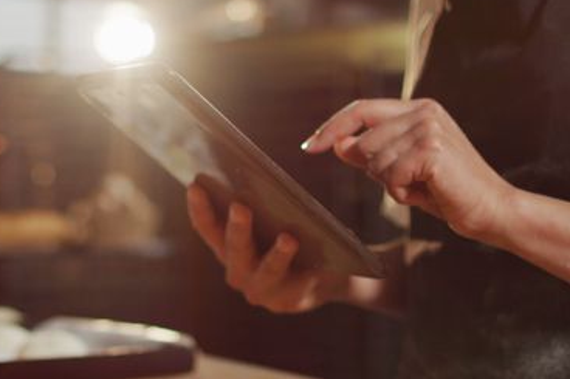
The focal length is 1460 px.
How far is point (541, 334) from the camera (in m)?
1.10
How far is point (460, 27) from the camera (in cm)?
115.8
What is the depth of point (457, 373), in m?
1.14
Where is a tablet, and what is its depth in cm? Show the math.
Location: (222, 164)
Edges: (92, 75), (380, 276)
Span in the image = √((380 - 92)² + (276 - 75)²) = 351 px
True span ≈ 25.0 cm
Depth = focal length · true span / span in the image = 1460 · 25.0 / 351 = 104.0 cm
